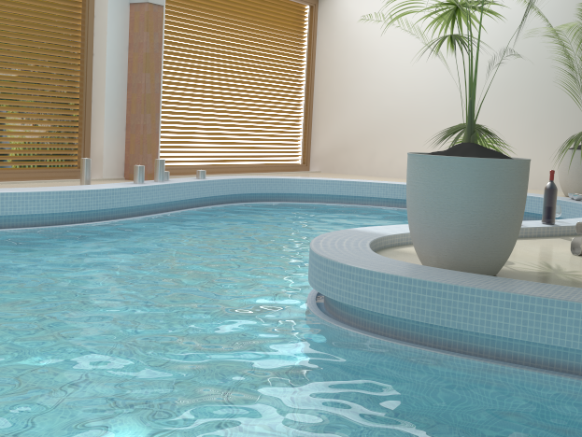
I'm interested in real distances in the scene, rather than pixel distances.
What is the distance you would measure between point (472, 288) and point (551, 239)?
2876 millimetres

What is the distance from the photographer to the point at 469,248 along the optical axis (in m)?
4.35

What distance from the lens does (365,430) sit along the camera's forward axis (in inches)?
111

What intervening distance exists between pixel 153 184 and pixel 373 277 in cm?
514

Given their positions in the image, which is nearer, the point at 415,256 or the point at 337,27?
the point at 415,256

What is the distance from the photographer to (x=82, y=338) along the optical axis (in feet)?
12.4

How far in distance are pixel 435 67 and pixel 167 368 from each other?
35.4 feet

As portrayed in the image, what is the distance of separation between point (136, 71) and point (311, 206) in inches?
111

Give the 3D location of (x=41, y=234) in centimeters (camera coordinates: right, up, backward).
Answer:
(-213, -14, -701)

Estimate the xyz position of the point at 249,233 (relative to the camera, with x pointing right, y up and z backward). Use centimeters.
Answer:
(-39, -14, -778)

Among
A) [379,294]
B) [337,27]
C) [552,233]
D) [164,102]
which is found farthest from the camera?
[337,27]

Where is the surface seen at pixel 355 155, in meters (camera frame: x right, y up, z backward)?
(1.10, 1.08, -14.23)

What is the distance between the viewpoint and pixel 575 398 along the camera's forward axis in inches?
131

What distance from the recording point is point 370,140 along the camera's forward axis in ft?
46.1

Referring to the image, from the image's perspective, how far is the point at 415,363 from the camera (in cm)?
368

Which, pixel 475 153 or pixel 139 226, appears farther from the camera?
pixel 139 226

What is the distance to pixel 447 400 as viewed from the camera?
10.5 ft

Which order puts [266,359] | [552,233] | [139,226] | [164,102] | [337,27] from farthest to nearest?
[337,27] → [164,102] → [139,226] → [552,233] → [266,359]

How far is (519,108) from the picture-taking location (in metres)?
12.7

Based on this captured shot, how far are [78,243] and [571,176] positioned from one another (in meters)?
7.15

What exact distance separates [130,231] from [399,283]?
409cm

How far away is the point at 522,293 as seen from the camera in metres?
3.65
